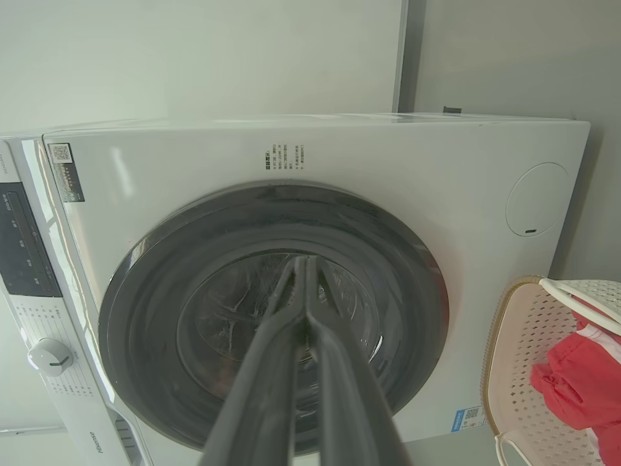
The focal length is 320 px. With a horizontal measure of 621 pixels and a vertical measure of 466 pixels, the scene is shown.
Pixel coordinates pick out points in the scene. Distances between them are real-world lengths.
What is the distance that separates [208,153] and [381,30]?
0.762 meters

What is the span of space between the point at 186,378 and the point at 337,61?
871 millimetres

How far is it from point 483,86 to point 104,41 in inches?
36.03

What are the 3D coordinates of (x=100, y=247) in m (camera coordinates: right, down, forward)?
(-0.263, 0.018, 0.405)

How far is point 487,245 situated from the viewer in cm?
44.0

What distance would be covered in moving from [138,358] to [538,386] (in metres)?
0.567

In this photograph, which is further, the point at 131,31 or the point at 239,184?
the point at 131,31

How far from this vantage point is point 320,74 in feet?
3.047

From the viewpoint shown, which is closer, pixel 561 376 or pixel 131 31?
pixel 561 376

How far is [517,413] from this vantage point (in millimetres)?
446

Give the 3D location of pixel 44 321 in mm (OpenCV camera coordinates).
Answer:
(-409, 136, 486)

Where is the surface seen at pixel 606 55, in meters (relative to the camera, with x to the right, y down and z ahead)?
(0.374, -0.225, 0.389)

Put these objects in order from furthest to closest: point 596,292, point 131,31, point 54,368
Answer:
point 131,31 > point 54,368 > point 596,292

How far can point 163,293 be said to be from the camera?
41.1 cm

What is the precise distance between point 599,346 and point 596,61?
36.4cm

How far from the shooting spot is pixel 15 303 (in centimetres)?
48.6

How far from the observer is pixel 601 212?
40.1 cm

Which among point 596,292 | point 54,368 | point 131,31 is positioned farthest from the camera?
point 131,31

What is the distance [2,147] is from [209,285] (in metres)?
0.320

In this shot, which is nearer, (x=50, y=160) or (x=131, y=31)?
(x=50, y=160)

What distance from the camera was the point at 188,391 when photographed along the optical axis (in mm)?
469

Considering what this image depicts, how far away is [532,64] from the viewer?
1.716ft

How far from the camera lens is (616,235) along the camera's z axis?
0.381 metres
